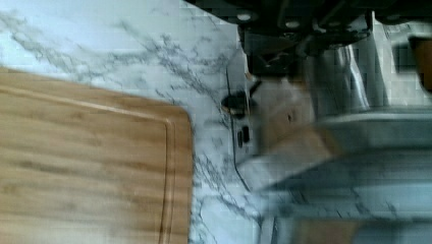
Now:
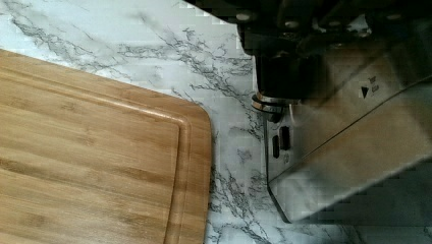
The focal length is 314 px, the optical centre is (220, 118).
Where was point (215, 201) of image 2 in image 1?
[196, 180]
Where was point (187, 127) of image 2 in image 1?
[172, 125]
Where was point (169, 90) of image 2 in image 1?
[154, 93]
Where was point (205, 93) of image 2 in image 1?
[183, 92]
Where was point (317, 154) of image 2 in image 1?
[267, 152]
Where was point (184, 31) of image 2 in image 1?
[162, 37]
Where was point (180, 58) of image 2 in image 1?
[160, 62]
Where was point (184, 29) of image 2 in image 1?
[162, 36]
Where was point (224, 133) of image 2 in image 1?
[200, 126]
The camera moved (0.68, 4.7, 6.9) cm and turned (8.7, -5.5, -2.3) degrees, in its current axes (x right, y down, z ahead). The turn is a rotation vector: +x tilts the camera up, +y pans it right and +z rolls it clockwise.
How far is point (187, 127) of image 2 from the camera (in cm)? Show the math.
Match in image 1: (172, 125)
Lens distortion: small
Corrected for the turn = (172, 125) rotated by (-8.7, 5.5, 2.3) degrees = (201, 172)
Parallax in y = 172 − 127 = 45 px
Pixels from centre = 172 − 118 = 54 px
Depth = (focal length × move down − pixels from centre × move ahead) / parallax = (314 × 4.7 − 54 × 6.9) / 45 = (1475.8 − 372.6) / 45 = 1103.2 / 45 = 24.5 cm
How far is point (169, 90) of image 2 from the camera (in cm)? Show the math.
Match in image 1: (154, 93)
Lens distortion: small
Corrected for the turn = (154, 93) rotated by (-8.7, 5.5, 2.3) degrees = (185, 139)
Parallax in y = 139 − 90 = 49 px
Pixels from centre = 139 − 118 = 21 px
Depth = (focal length × move down − pixels from centre × move ahead) / parallax = (314 × 4.7 − 21 × 6.9) / 49 = (1475.8 − 144.9) / 49 = 1330.9 / 49 = 27.2 cm
